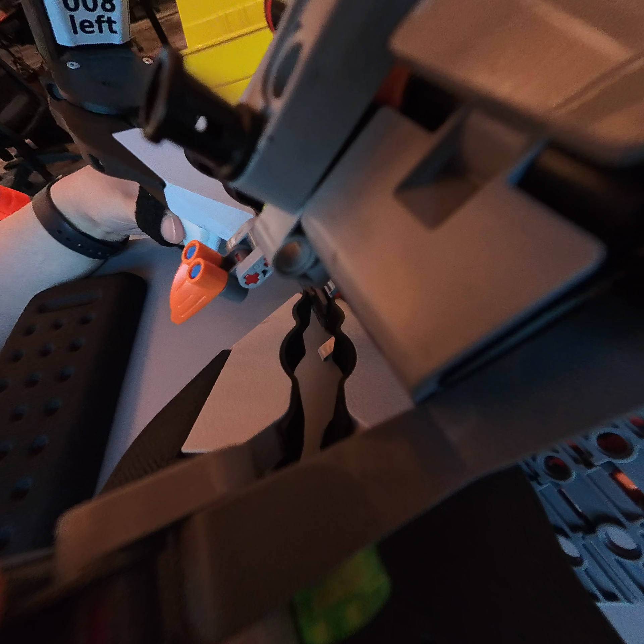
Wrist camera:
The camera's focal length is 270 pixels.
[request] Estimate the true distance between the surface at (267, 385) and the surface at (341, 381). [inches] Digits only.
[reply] 0.9
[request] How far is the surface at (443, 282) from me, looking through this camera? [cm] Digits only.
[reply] 4.0
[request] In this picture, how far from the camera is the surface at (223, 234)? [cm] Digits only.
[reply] 13.9
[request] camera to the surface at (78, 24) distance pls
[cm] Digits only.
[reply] 14.1
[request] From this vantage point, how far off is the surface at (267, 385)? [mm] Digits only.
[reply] 82
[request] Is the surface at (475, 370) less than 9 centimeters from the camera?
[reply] yes
